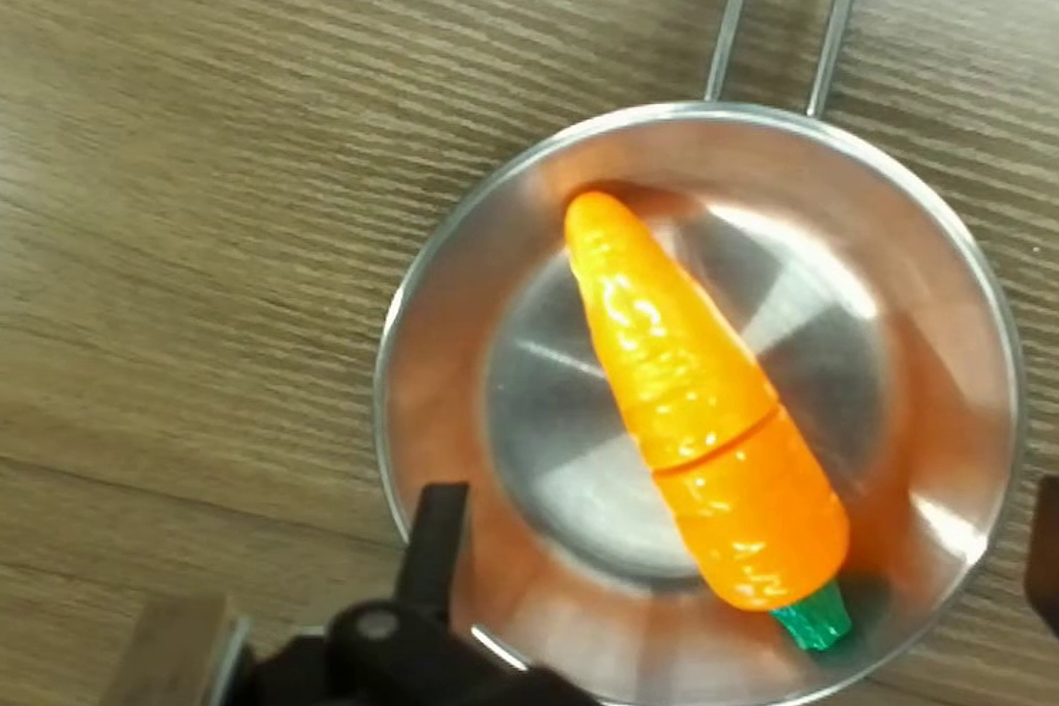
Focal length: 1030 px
Can you estimate how wide the carrot at (705, 414) actually is?
Approximately 32 mm
In the real world, how long is the carrot at (705, 414)?
Approximately 115 mm
Distance of the carrot at (705, 414) relative to the pan at (945, 366)?
Approximately 56 mm
